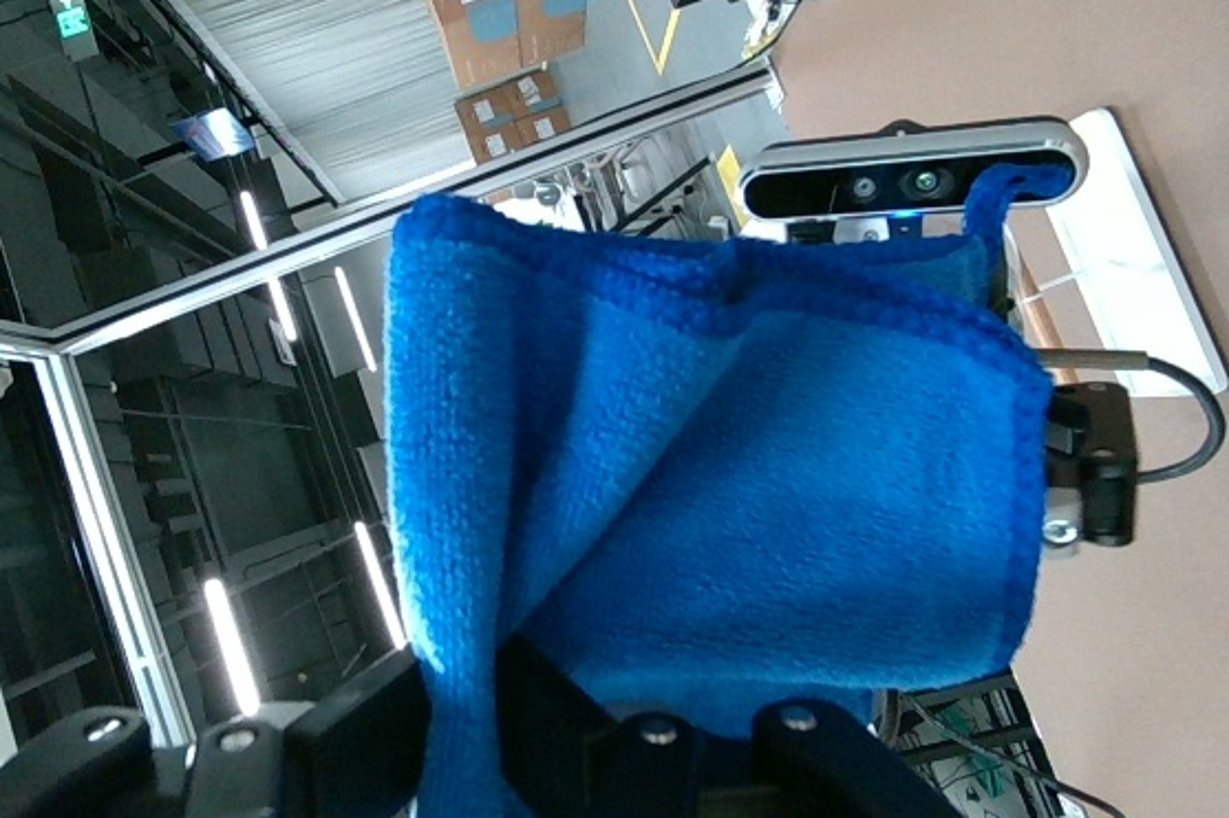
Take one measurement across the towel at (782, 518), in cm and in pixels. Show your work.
True size ≈ 10.5 cm
Opposite edges: (395, 538), (1042, 506)
Size in the image = sqrt((1042 - 395)^2 + (538 - 506)^2) = 648 px
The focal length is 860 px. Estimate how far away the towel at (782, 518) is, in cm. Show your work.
Depth = focal length * true size / size in the image = 860 * 10.5 / 648 = 13.9 cm
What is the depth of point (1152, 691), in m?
0.894
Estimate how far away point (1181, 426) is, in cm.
71.4
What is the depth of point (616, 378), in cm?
13.1
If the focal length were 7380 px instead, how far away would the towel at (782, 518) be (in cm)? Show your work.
Depth = focal length * true size / size in the image = 7380 * 10.5 / 648 = 119.6 cm
